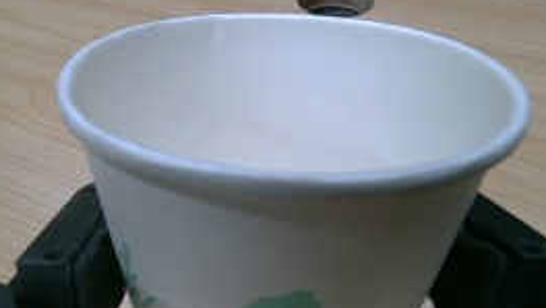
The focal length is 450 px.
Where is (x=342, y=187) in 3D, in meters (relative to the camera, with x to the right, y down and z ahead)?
(0.007, 0.003, 0.046)

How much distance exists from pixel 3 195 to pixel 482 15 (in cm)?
28.7

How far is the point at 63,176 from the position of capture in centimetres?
19.1

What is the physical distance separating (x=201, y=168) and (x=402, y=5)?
0.29 meters

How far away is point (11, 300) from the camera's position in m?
0.06

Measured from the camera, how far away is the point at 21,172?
0.19 meters

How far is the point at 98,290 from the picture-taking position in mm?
70

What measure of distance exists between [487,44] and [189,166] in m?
0.27

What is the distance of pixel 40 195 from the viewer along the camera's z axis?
0.599 feet

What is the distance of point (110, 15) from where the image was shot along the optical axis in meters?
0.29

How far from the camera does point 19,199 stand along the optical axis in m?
0.18

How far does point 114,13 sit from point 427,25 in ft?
0.65

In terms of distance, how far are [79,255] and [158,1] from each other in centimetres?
27.3

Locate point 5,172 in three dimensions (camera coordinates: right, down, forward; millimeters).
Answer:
(-121, 8, 192)

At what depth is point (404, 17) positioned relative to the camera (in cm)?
29.1

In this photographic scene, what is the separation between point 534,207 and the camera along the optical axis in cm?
18.4

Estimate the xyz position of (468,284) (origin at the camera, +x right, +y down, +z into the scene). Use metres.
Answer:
(0.033, 0.022, 0.079)
